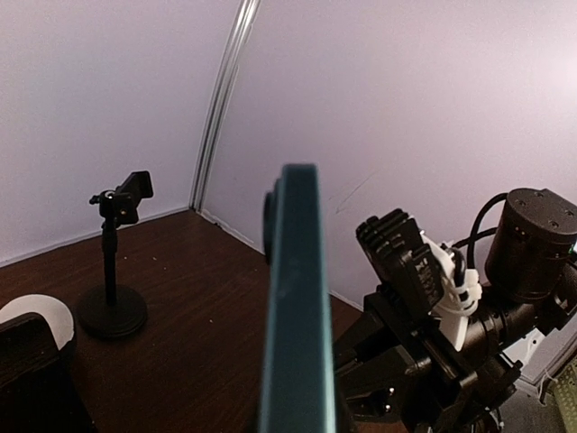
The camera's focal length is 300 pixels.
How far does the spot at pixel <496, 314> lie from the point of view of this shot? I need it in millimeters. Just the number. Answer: 170
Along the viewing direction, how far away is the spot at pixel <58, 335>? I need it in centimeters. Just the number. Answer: 28.6
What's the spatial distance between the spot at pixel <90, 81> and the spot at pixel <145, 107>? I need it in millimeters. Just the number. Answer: 148
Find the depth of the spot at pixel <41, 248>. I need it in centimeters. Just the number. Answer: 44.5
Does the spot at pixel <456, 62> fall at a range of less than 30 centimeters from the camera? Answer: no
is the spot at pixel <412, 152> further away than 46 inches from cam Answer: no
